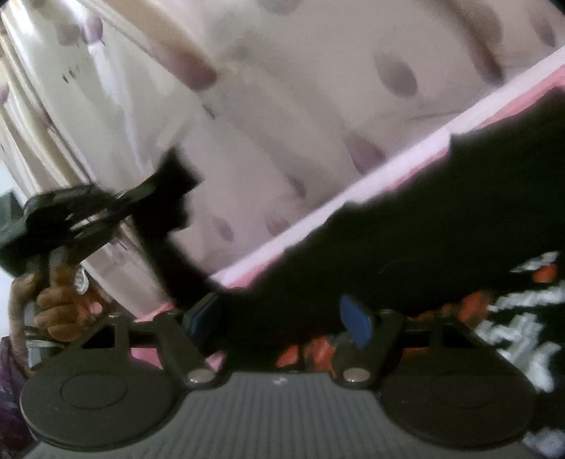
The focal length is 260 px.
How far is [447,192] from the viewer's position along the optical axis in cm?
20.3

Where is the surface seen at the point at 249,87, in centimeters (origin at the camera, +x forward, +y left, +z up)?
(39.2, 5.2, 24.8)

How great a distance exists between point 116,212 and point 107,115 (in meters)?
0.49

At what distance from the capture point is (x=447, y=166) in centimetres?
22.9

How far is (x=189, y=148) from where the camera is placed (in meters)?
0.52

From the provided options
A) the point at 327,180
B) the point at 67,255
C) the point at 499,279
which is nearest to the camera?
the point at 499,279

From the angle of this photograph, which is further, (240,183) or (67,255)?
(240,183)

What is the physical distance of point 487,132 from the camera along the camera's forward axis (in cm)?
19.8

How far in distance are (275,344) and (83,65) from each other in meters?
0.82

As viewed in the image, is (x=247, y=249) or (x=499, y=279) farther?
(x=247, y=249)

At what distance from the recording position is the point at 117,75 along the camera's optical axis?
1.487ft

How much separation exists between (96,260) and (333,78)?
1046 millimetres

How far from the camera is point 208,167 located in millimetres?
542

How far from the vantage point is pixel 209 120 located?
1.541 ft

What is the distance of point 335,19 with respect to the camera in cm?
28.9

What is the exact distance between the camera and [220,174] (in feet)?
1.78

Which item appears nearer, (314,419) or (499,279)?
(314,419)

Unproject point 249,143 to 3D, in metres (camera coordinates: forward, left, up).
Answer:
(0.474, 0.058, 0.170)

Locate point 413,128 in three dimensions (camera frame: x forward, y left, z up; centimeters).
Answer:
(35.6, -21.3, 16.9)

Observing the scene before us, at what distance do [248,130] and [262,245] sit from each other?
0.27 m

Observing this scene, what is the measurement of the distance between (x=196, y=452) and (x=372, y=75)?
0.44m

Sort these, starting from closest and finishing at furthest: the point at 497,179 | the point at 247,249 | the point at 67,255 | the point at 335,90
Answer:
the point at 497,179
the point at 67,255
the point at 335,90
the point at 247,249

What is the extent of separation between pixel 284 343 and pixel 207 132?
1.404 ft
